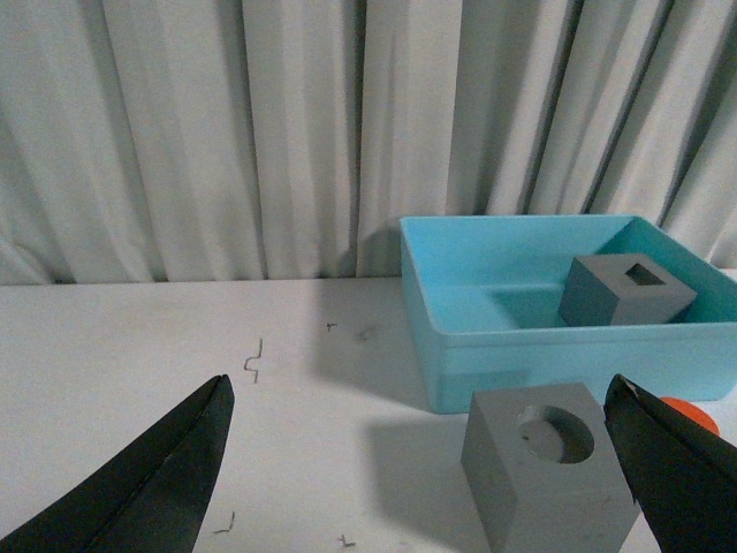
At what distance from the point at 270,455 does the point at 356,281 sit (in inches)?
11.58

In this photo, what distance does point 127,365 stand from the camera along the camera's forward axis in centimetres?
48.5

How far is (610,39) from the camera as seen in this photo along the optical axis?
48.1cm

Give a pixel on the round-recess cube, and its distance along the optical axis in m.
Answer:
[553, 478], 0.277 m

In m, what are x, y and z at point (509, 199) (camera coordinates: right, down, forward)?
(0.182, -0.107, 0.590)

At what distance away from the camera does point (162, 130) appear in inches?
19.75

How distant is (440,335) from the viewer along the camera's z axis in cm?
36.6

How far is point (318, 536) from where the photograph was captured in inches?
13.03

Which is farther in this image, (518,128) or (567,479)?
(518,128)

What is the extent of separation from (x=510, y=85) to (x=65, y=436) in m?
0.57

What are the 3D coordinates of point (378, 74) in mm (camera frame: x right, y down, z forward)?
(10, -216, 473)

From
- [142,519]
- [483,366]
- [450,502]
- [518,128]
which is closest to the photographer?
[142,519]

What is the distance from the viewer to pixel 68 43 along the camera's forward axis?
1.490 ft

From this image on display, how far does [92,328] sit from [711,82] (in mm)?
781

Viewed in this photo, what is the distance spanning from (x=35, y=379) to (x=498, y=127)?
576mm

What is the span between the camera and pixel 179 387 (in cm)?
45.9

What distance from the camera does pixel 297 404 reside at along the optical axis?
1.443ft

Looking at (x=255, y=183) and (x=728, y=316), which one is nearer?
(x=728, y=316)
